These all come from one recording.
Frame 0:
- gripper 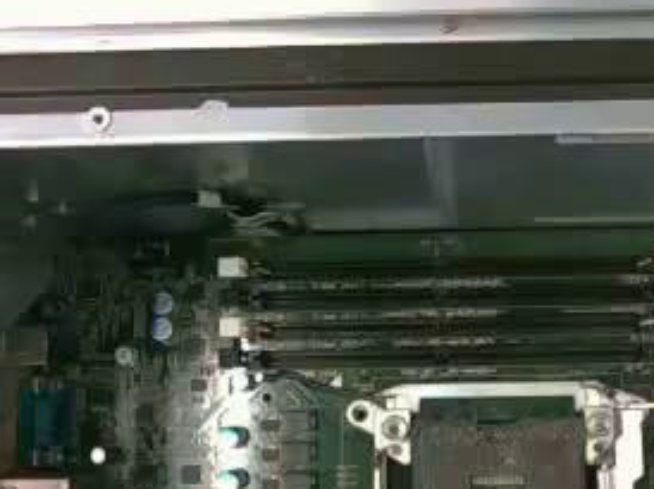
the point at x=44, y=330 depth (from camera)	0.323 metres
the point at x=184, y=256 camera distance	0.345 metres
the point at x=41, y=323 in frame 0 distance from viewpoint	0.328 metres
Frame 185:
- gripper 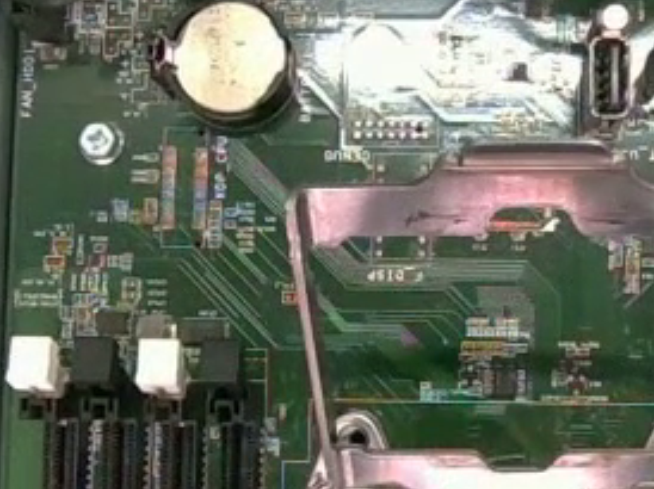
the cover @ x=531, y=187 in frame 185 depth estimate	0.163 metres
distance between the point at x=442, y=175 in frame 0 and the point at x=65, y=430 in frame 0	0.167 metres
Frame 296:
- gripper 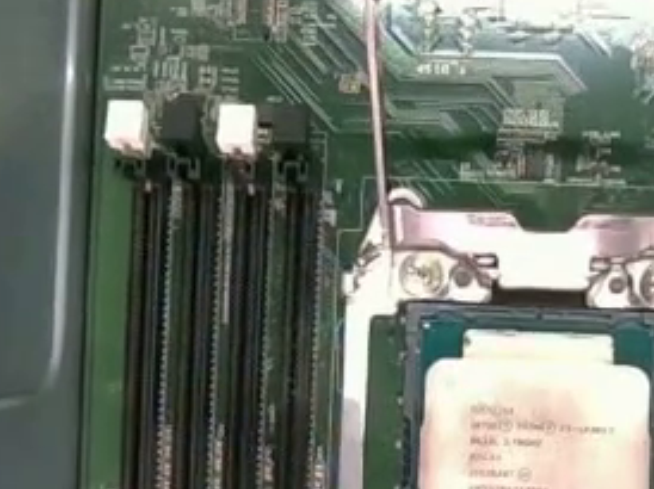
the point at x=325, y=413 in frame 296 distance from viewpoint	0.188 metres
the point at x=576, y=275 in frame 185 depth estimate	0.163 metres
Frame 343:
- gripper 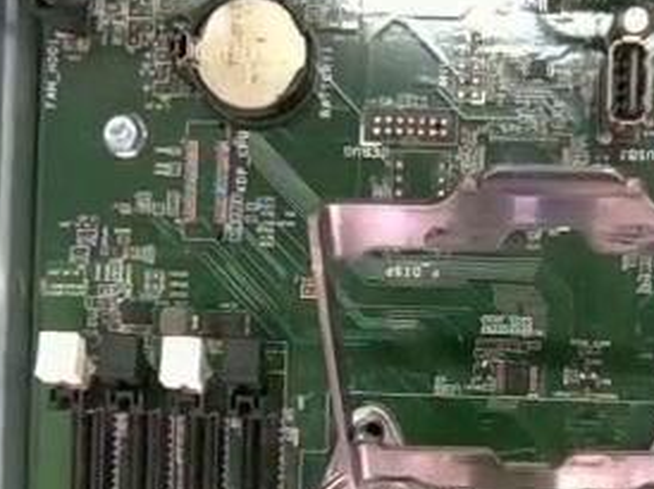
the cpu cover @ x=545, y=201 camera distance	0.166 metres
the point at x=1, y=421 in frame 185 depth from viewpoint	0.172 metres
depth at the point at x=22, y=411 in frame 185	0.160 metres
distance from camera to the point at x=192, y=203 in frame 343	0.178 metres
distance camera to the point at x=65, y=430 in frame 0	0.339 metres
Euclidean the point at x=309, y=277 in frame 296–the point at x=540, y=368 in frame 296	0.049 metres
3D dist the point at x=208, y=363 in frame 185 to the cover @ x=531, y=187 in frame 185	0.062 metres
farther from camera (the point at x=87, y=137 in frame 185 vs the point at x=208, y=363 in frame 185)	the point at x=87, y=137 in frame 185
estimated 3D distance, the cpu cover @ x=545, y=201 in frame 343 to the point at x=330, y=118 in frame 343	0.042 metres
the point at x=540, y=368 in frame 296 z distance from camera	0.175 metres
